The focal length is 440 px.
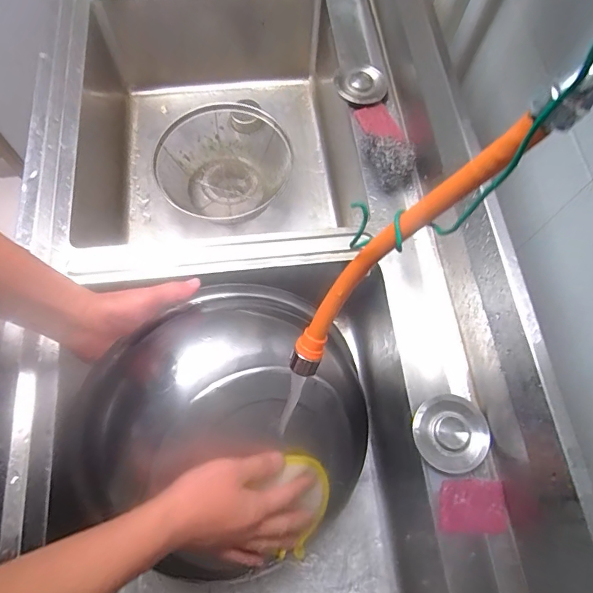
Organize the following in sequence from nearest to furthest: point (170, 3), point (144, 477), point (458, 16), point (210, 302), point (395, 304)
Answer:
1. point (144, 477)
2. point (210, 302)
3. point (395, 304)
4. point (458, 16)
5. point (170, 3)

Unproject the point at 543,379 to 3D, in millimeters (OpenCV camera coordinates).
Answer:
(233, 78, 416)

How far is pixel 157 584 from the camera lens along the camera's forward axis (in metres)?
0.626

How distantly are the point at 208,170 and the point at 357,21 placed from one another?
378 millimetres

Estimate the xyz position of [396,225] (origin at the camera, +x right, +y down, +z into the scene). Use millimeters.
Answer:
(61, -44, 272)

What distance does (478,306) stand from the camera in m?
0.499

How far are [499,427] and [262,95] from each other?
81.5 cm

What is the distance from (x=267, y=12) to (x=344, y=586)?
98.5 cm

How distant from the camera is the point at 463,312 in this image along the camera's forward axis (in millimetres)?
537

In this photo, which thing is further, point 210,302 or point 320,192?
point 320,192

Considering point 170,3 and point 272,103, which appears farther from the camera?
point 272,103

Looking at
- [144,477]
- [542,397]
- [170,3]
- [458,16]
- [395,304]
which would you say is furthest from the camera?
[170,3]

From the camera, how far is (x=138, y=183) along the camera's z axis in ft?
2.827

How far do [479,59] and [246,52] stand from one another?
45.3 centimetres

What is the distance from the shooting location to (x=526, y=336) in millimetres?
430

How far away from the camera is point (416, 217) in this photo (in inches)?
10.41

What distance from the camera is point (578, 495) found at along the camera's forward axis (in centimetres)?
38.0

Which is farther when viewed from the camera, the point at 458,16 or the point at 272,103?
the point at 272,103

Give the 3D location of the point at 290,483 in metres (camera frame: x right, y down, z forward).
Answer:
(-0.006, 0.202, 0.477)

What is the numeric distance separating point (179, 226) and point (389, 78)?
444mm

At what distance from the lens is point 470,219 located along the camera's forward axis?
0.502 metres

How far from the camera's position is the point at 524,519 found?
17.51 inches

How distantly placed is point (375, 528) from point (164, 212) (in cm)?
64.8
